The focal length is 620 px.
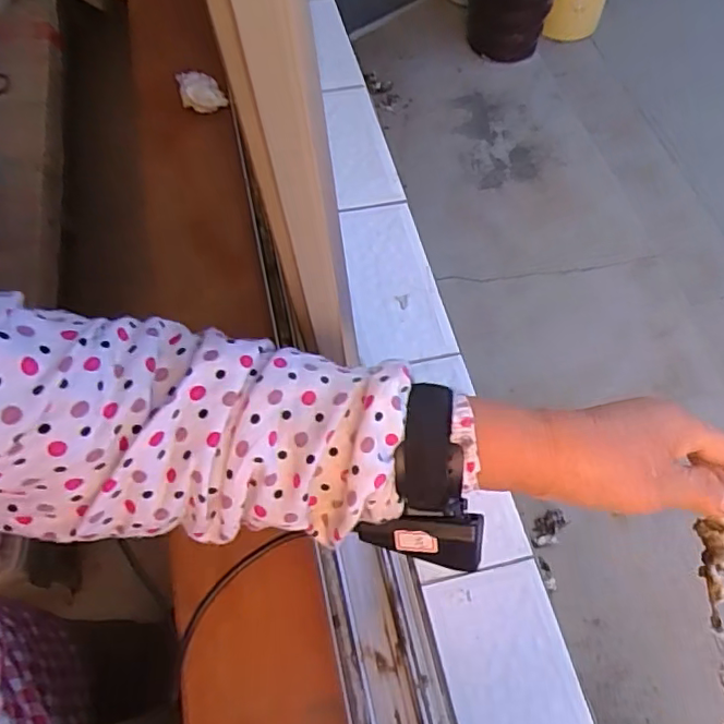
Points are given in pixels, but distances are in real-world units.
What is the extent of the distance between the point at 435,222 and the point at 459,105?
1.583 ft

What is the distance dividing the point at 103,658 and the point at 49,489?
2.626ft

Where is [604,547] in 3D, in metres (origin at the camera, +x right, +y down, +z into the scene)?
(0.511, 0.390, 1.278)

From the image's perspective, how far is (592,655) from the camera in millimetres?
1196

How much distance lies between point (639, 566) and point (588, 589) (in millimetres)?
120

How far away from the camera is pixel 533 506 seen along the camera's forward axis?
133.2 cm

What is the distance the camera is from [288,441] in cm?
31.2

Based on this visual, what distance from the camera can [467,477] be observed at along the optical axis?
1.055ft

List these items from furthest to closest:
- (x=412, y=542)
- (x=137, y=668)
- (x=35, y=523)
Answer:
1. (x=137, y=668)
2. (x=412, y=542)
3. (x=35, y=523)

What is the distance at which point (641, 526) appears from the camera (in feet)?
4.17

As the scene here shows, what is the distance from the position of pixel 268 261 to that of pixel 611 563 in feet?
3.35

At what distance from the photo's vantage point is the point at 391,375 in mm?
314

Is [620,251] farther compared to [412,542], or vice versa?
[620,251]

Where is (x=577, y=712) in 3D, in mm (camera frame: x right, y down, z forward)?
(160, 260, 453)

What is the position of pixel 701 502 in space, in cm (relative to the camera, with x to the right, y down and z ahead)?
(18.6, 7.7, 33.0)

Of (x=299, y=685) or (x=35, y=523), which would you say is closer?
(x=35, y=523)

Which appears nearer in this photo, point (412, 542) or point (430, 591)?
point (412, 542)

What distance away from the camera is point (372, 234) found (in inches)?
26.51

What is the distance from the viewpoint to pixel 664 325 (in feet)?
5.24

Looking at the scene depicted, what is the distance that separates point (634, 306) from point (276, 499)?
1519mm

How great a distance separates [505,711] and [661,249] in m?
1.51

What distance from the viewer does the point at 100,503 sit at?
0.30 metres

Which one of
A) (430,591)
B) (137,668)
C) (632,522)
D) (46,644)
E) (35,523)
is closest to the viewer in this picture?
(35,523)
